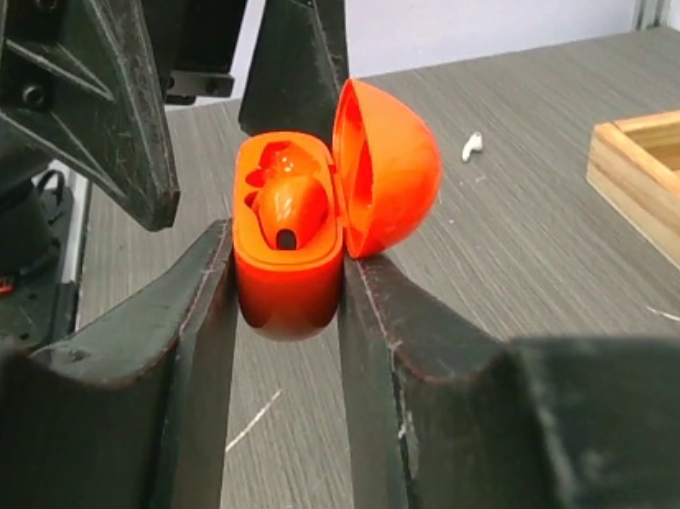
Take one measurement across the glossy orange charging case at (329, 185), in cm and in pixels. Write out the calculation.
True size ≈ 4.6 cm
Endpoints: (237, 285), (404, 105)
Size in pixels = √((404 - 237)² + (285 - 105)²) = 246 px
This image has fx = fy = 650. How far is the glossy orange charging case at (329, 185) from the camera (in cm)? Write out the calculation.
Distance = focal length · true size / size in pixels = 650 · 4.6 / 246 = 12.2 cm
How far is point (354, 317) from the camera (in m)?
0.097
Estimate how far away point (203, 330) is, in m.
0.090
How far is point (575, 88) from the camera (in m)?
0.676
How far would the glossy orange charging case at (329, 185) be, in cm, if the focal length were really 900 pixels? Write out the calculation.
Distance = focal length · true size / size in pixels = 900 · 4.6 / 246 = 16.8 cm
